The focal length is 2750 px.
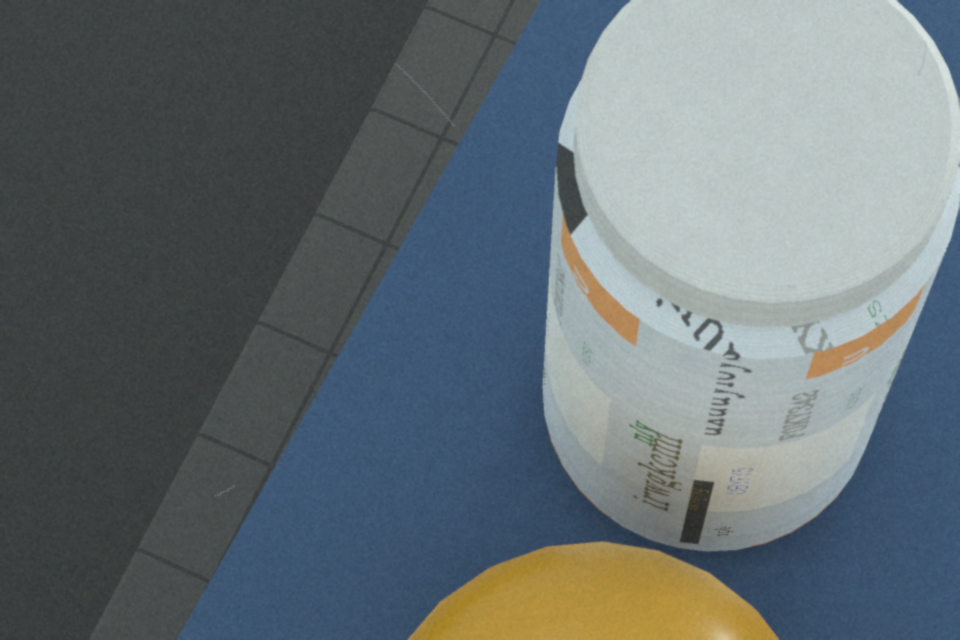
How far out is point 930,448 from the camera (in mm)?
566

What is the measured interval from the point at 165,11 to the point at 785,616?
1.178 metres

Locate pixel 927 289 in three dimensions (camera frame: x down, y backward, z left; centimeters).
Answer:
(-0.5, -46.3, -7.5)

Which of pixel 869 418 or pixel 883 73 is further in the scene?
pixel 869 418

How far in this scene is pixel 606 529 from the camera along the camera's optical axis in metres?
0.559

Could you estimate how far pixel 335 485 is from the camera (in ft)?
1.847

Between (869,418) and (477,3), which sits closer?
(869,418)

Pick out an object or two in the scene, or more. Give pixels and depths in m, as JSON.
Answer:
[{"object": "jar", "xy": [741, 256], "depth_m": 0.433}]

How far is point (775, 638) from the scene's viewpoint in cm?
49.6

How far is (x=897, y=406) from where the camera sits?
0.569 m

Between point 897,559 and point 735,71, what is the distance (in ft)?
0.490

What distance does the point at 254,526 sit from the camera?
0.560 metres

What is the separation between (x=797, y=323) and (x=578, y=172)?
0.043m

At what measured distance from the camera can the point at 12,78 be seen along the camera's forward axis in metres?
1.661

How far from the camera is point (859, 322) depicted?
449 millimetres

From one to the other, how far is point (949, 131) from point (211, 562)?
506 millimetres

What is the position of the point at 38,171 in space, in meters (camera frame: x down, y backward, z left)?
(-0.088, -1.638, 0.263)

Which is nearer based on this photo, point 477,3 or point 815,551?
point 815,551
